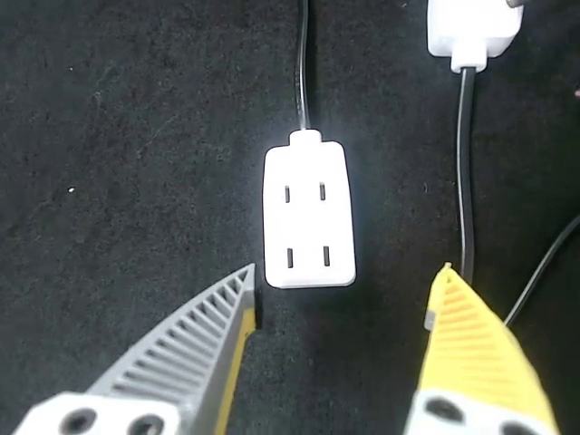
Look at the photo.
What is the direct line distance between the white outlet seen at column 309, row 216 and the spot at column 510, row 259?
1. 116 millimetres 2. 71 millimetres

2. 71 millimetres

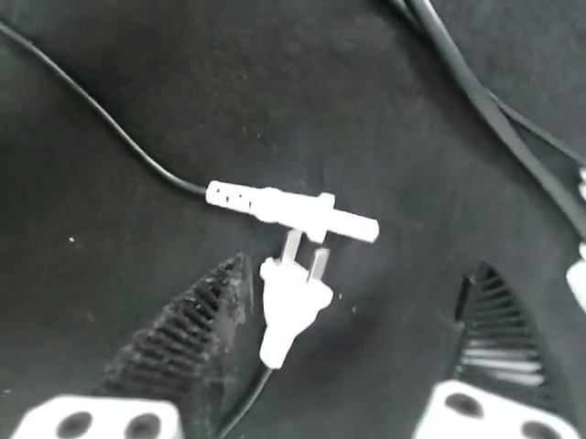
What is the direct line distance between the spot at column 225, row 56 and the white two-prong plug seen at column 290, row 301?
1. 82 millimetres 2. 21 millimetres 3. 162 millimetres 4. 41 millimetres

1. 82 millimetres

